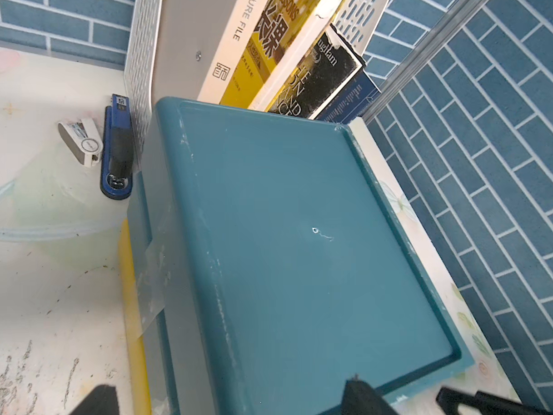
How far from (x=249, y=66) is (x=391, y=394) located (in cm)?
37.4

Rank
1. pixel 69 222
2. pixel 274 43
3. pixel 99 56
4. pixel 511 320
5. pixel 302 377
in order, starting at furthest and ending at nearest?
pixel 511 320 > pixel 99 56 > pixel 274 43 > pixel 69 222 > pixel 302 377

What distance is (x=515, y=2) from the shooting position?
66.4cm

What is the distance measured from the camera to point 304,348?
16.4cm

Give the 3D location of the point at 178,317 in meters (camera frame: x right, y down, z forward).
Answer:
(-0.060, 0.062, 0.175)

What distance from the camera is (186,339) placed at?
0.536ft

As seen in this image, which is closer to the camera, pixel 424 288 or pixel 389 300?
pixel 389 300

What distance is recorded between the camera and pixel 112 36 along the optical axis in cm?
48.6

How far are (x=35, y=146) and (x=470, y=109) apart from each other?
0.821 meters

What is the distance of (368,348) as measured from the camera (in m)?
0.188

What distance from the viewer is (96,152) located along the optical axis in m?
0.375

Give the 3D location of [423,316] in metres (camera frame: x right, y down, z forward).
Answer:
(0.098, 0.070, 0.227)

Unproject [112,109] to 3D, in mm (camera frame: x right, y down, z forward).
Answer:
(-248, -138, 426)

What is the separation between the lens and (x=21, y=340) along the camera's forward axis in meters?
0.263

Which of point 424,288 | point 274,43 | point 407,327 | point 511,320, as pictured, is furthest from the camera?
point 511,320

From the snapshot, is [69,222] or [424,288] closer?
[424,288]

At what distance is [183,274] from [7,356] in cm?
23.8

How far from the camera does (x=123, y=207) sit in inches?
15.09

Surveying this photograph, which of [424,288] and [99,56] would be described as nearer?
[424,288]

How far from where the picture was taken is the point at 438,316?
0.767ft

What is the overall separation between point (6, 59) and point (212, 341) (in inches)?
20.38

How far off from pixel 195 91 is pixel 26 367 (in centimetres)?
29.6

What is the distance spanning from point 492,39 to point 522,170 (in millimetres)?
256
